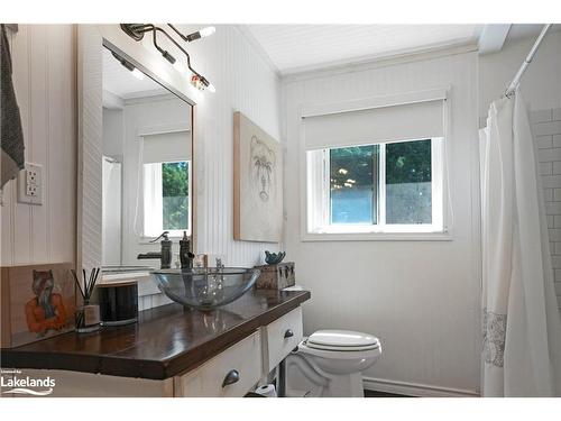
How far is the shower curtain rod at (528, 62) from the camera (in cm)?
191.0
